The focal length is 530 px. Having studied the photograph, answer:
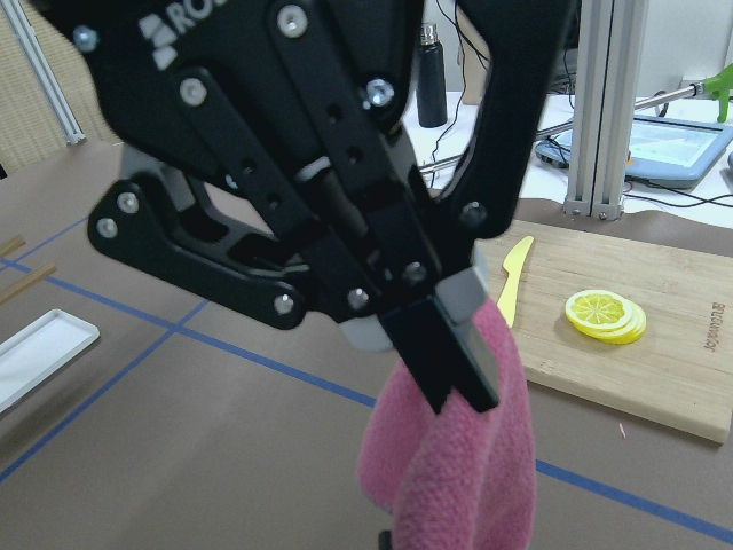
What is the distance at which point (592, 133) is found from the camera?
0.62 m

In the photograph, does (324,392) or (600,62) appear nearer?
(324,392)

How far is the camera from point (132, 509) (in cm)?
45.6

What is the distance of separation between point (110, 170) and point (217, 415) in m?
0.80

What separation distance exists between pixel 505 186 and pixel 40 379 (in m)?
0.66

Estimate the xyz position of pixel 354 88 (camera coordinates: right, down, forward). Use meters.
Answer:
(-0.003, -0.037, 0.107)

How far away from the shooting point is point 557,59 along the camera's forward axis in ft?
0.32

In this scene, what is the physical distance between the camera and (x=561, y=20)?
0.310ft

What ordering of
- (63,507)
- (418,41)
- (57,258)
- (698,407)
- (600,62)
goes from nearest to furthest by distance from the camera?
(418,41), (698,407), (63,507), (600,62), (57,258)

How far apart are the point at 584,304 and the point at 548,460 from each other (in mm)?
164

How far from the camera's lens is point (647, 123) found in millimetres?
1062

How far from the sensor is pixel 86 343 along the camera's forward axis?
0.65 meters

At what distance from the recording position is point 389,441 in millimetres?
181

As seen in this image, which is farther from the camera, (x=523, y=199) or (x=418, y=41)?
(x=523, y=199)

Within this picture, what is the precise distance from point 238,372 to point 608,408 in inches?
14.36

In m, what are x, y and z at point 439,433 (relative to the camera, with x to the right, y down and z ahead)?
(0.020, 0.045, 0.149)

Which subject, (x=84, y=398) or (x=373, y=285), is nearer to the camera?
(x=373, y=285)

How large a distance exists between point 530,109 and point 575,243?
56.7 centimetres

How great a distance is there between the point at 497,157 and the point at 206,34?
0.06 metres

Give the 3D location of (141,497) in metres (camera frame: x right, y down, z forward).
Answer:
(-0.199, 0.197, 0.464)

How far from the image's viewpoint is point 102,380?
0.59m

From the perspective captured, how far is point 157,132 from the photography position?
119 mm

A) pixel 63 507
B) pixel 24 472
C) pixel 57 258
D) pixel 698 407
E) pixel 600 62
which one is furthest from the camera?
pixel 57 258
